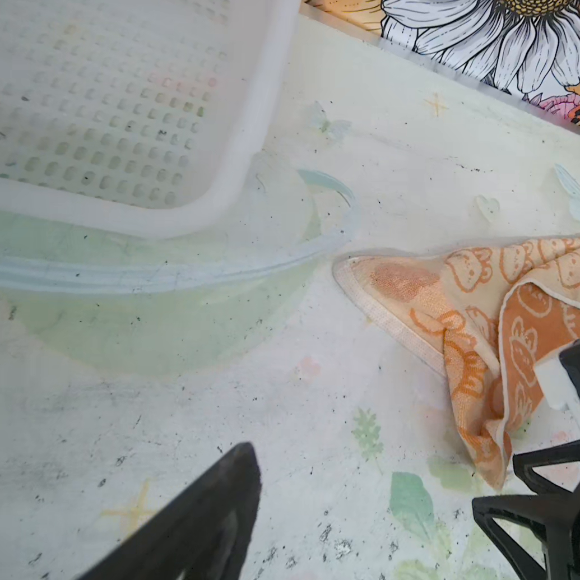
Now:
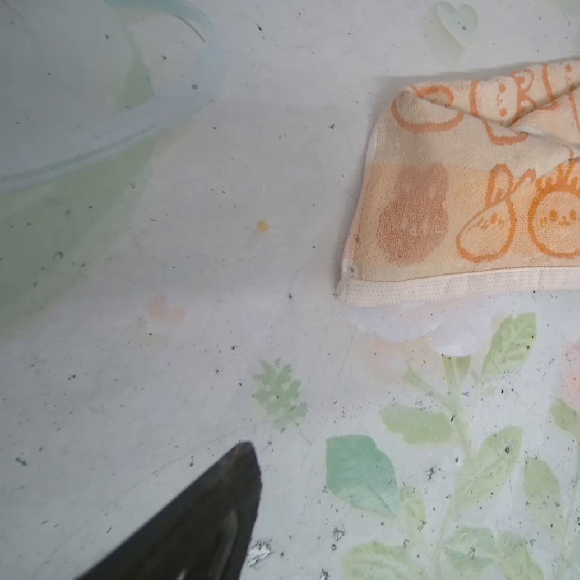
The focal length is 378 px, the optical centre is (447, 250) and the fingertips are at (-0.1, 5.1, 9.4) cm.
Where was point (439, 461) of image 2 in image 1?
[462, 506]
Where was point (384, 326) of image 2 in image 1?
[433, 397]
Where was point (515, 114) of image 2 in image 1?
[522, 268]
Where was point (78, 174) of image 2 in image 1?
[277, 274]
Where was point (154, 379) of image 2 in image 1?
[298, 409]
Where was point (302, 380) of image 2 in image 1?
[381, 426]
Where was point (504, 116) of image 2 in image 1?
[517, 269]
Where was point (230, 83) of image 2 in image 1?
[360, 232]
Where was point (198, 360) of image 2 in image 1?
[323, 400]
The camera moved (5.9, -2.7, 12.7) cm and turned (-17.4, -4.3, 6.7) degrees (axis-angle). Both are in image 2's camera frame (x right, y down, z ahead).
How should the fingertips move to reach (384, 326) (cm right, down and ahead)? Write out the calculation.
In image 1: (433, 397)
Lens distortion: small
Without the rotation = (433, 397) rotated by (17.4, 4.3, -6.7) degrees = (471, 275)
Shift in x = 471 - 384 = 87 px
Pixels from centre = 471 - 447 = 24 px
Depth = (focal length × move right - pixels from centre × move ahead) / shift = (378 × 5.9 - 24 × 12.7) / 87 = (2230.2 - 304.8) / 87 = 1925.4 / 87 = 22.1 cm
Right of the camera ≈ -3.7 cm
Down from the camera ≈ 4.2 cm
Offset = (right, down, depth) - fingertips = (-3.7, 4.2, 22.1) - (-0.1, 5.1, 9.4) = (-3.6, -0.9, 12.7) cm
Between the fingers? no
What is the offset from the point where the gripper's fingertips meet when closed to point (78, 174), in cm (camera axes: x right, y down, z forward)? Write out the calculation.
In image 1: (277, 274)
Lens distortion: small
Without the rotation = (277, 274) rotated by (17.4, 4.3, -6.7) degrees = (304, 177)
Shift in x = 304 - 78 = 226 px
Pixels from centre = 304 - 447 = -143 px
Depth = (focal length × move right - pixels from centre × move ahead) / shift = (378 × 5.9 - (-143) × 12.7) / 226 = (2230.2 - (-1816.1)) / 226 = 4046.3 / 226 = 17.9 cm
Right of the camera ≈ -17.5 cm
Down from the camera ≈ -3.3 cm
Offset = (right, down, depth) - fingertips = (-17.5, -3.3, 17.9) - (-0.1, 5.1, 9.4) = (-17.4, -8.4, 8.5) cm
Between the fingers? no
